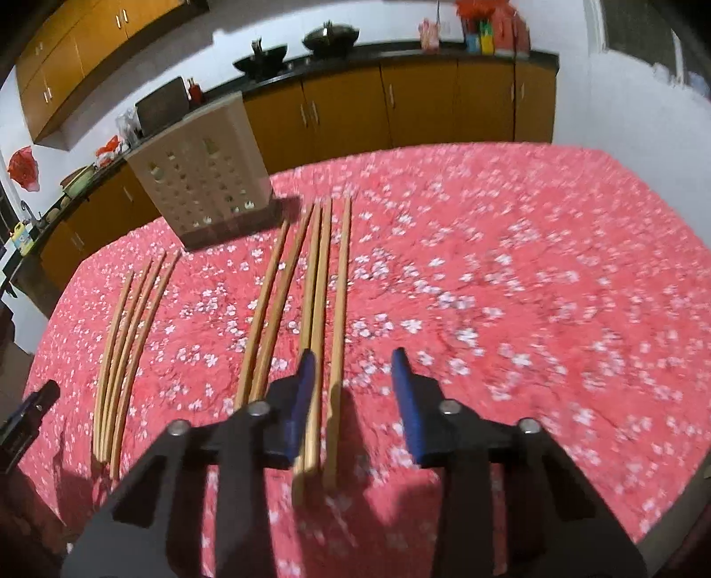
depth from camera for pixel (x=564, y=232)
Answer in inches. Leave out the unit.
7.8
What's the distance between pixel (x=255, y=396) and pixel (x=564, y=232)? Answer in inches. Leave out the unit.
11.5
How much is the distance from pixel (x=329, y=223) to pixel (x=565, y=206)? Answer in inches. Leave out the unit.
10.4
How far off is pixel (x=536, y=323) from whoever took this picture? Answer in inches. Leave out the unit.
5.9
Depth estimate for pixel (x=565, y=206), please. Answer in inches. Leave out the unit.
8.9
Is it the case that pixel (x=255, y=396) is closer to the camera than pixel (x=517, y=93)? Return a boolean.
true
